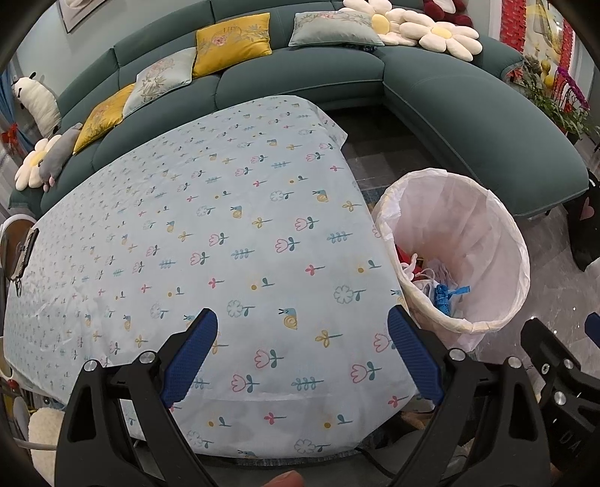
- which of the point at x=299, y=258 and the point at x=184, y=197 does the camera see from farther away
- The point at x=184, y=197
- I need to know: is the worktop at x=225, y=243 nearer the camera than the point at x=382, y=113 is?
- Yes
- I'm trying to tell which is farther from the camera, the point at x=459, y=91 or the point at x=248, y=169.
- The point at x=459, y=91
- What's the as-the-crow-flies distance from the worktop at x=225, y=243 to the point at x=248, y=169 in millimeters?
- 119 millimeters
